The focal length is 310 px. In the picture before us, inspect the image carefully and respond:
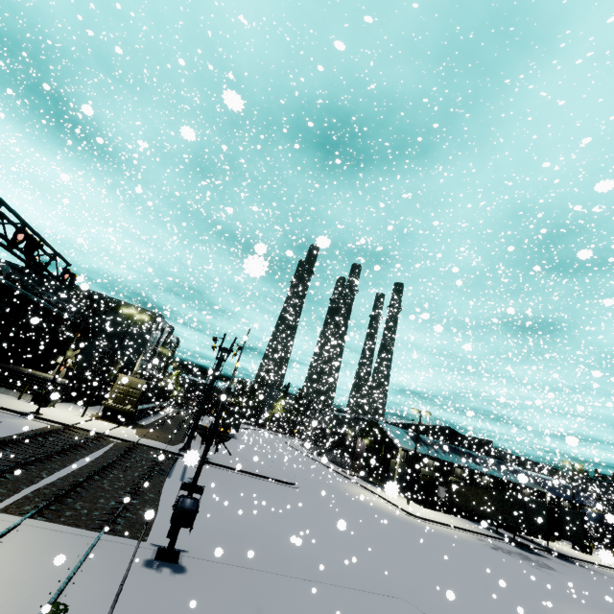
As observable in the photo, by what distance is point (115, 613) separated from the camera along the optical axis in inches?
255

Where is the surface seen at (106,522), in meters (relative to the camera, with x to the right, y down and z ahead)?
(-6.73, 7.25, 10.34)

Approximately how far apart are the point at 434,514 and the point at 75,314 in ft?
180

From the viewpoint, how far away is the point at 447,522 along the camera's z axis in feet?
96.7

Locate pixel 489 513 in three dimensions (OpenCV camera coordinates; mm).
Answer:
(19385, 21929, 32562)

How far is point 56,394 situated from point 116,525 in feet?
27.5

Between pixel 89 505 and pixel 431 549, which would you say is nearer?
pixel 89 505

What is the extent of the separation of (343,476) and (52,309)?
43804mm

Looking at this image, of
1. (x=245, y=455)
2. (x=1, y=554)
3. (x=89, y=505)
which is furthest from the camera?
(x=245, y=455)

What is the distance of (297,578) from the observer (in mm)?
10250

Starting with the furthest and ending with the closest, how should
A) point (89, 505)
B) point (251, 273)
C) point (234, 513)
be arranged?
point (234, 513)
point (89, 505)
point (251, 273)

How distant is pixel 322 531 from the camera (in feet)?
54.3

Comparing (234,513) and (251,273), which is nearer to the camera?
(251,273)

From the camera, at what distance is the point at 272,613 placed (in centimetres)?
804

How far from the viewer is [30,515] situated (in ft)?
29.2

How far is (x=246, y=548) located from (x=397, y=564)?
8.26 meters

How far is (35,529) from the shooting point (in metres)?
8.53

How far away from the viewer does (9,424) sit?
18531 millimetres

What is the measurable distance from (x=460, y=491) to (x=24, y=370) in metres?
51.6

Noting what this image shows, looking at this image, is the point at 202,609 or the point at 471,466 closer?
the point at 202,609

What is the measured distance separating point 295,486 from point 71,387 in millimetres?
26485

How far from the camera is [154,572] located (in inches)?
325

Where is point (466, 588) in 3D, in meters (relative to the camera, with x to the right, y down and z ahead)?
(7.69, 13.56, 14.78)
